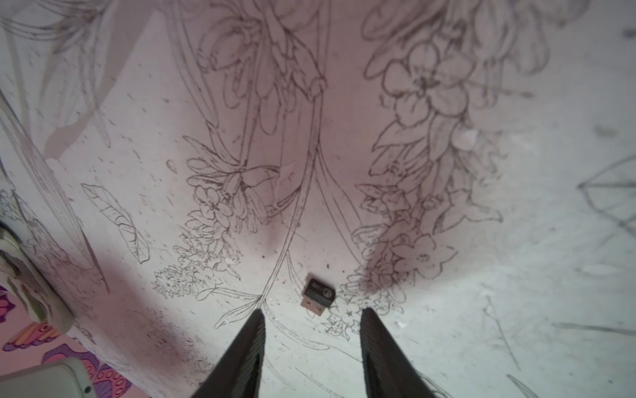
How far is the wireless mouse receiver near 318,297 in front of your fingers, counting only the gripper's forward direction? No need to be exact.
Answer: Looking down the gripper's axis, the fingertips are behind the wireless mouse receiver near 318,297 by 2 centimeters.
